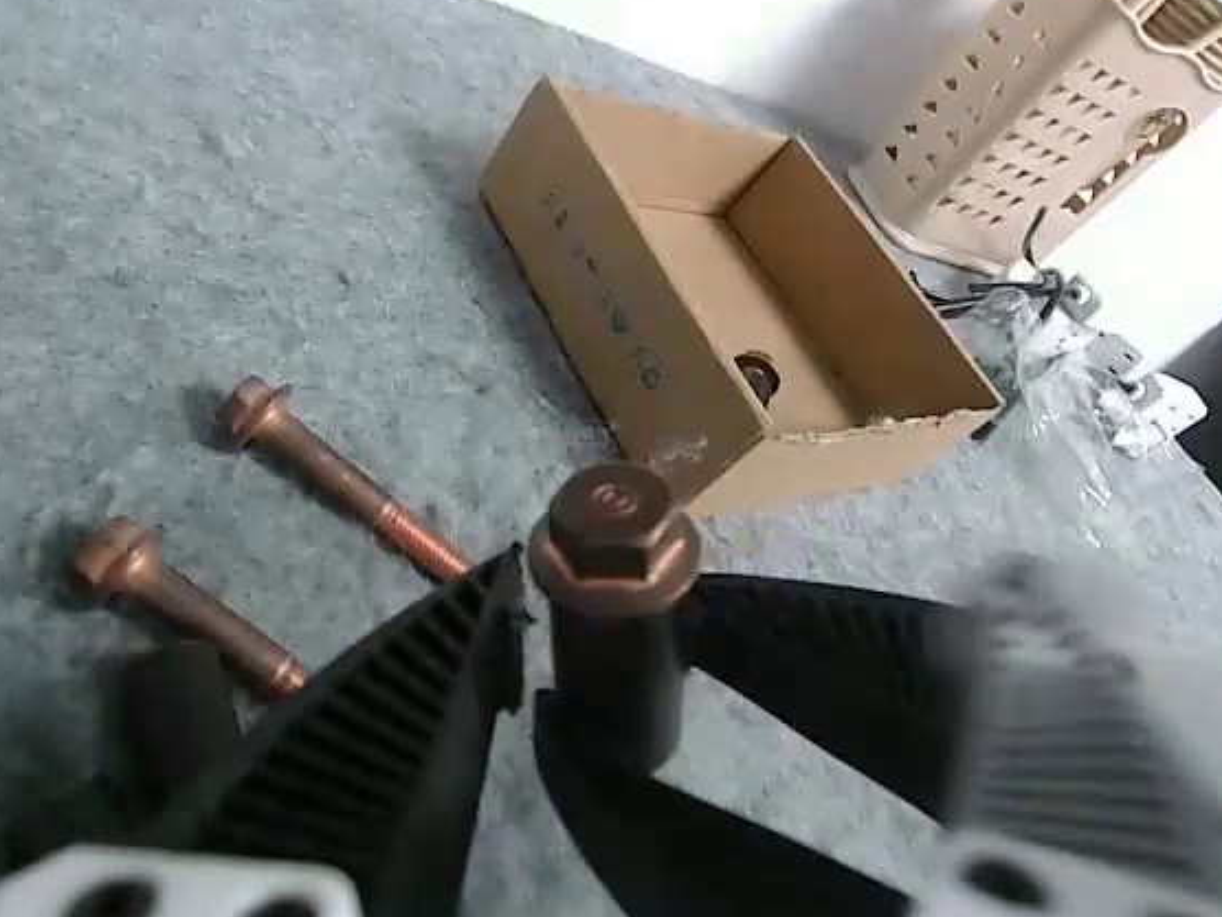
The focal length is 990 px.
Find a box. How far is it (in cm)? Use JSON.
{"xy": [607, 317], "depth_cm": 31.8}
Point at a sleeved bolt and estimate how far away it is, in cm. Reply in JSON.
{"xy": [616, 559], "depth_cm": 10.9}
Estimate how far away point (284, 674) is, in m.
0.20
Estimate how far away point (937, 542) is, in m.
0.39
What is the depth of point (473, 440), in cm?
28.3
